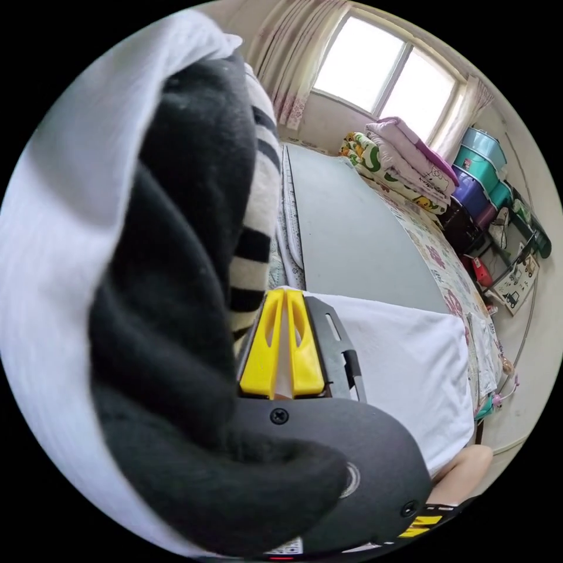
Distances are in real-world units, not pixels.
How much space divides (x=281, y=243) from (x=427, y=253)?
1.08m

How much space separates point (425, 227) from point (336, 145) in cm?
187.0

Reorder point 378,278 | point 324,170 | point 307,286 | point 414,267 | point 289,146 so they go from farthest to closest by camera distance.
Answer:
point 289,146, point 324,170, point 414,267, point 378,278, point 307,286

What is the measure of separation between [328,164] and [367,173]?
62.5cm

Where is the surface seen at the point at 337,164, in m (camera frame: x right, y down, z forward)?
(0.574, -1.289, 1.390)

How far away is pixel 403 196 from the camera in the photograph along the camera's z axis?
1558mm

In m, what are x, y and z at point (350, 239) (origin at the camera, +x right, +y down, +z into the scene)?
(0.244, -0.172, 0.547)

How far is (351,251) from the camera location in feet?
1.66

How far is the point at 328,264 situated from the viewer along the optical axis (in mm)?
438

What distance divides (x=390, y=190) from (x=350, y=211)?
5.030 ft

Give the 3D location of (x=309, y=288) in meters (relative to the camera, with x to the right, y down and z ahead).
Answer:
(0.063, 0.003, 0.377)

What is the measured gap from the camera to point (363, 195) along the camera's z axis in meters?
0.96

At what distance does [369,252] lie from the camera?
54.1cm

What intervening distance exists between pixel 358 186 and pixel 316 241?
1.00 meters

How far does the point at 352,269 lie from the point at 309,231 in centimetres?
17.5

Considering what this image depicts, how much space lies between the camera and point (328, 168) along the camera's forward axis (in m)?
1.14

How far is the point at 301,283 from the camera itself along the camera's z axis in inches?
15.81

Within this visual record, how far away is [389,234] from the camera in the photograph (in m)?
0.70

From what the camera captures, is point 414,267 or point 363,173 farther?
point 363,173

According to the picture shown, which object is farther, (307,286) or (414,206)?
(414,206)

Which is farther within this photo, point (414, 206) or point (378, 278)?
point (414, 206)

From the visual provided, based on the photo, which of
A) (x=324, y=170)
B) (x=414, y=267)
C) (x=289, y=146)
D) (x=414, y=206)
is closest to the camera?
(x=414, y=267)

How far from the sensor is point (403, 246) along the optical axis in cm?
69.5
